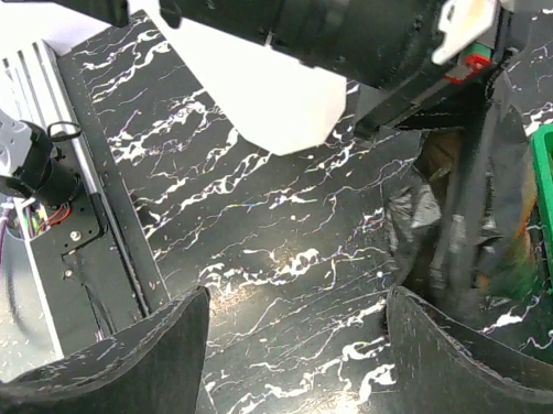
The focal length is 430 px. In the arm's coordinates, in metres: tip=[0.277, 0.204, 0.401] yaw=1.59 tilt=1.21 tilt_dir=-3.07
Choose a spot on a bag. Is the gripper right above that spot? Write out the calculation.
Bag: at (467, 222)
Going straight down, the gripper lands at: (353, 364)
Error right in the picture ~ 0.073 m
Error up in the picture ~ 0.046 m
Picture right, in the arm's axes = (cos(yaw), sin(yaw)) = (cos(1.59), sin(1.59)) = (-0.019, 1.000)
Picture up, in the arm's axes = (-sin(yaw), cos(yaw)) = (-1.000, -0.019)
Move = error right * picture right + error up * picture up = 0.073 * (-0.019, 1.000) + 0.046 * (-1.000, -0.019) = (-0.047, 0.072) m
Goal = tip + move = (0.277, 0.204) + (-0.047, 0.072) = (0.230, 0.276) m
Distance to move = sqrt((-0.047)**2 + 0.072**2) = 0.086 m
Lined up (within 0.02 m)? 0.086 >= 0.02, so no
